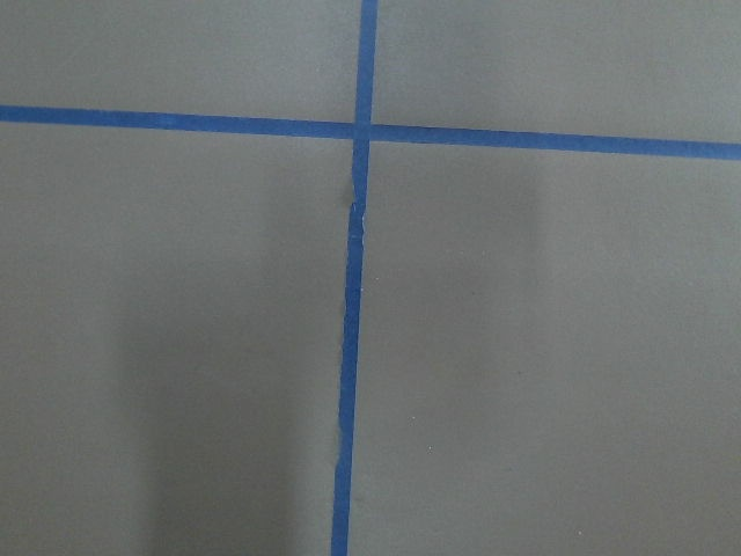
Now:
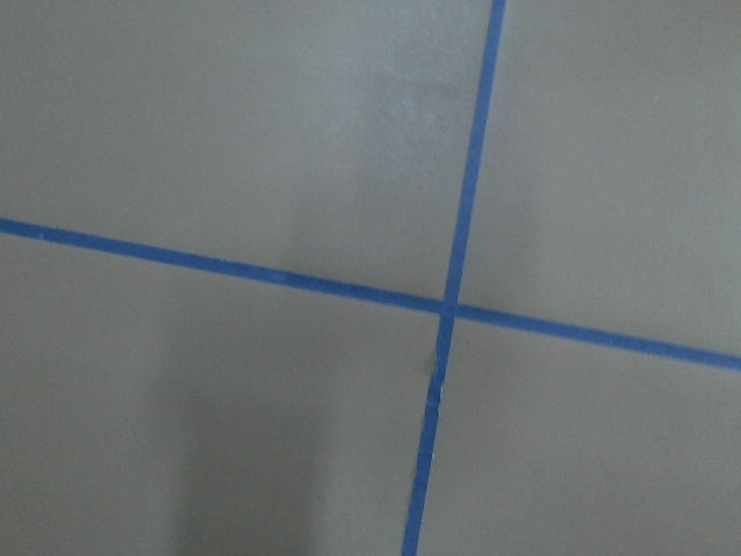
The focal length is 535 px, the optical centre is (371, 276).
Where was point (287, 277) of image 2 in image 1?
[177, 120]
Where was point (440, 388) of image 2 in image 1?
[362, 218]
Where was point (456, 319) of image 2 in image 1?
[371, 141]
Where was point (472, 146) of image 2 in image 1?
out of view
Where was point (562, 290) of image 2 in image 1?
[485, 93]
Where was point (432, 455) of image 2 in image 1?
[362, 290]
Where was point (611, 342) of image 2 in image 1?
[545, 144]
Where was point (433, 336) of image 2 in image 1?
[348, 163]
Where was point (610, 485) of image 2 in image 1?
[557, 297]
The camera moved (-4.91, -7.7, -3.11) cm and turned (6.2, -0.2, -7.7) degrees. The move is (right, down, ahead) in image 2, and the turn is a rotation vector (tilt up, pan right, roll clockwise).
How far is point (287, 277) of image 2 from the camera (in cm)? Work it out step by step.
Same point in image 1: (177, 120)
Lens distortion: small
Without the rotation = (177, 120) rotated by (-6.2, 0.2, 7.7) degrees = (203, 158)
Disparity in y = 158 - 277 = -119 px
Pixels from centre = 158 - 276 = -118 px
Depth = (focal length * move down - pixels from centre * move ahead) / disparity = (535 * (-7.7) - (-118) * (-3.11)) / (-119) = (-4119.5 - 366.98) / (-119) = -4486.48 / (-119) = 37.7 cm
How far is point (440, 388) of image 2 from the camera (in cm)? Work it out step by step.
Same point in image 1: (362, 218)
Lens distortion: small
Without the rotation = (362, 218) rotated by (-6.2, 0.2, 7.7) degrees = (368, 275)
Disparity in y = 275 - 388 = -113 px
Pixels from centre = 275 - 276 = -1 px
Depth = (focal length * move down - pixels from centre * move ahead) / disparity = (535 * (-7.7) - (-1) * (-3.11)) / (-113) = (-4119.5 - 3.11) / (-113) = -4122.61 / (-113) = 36.5 cm
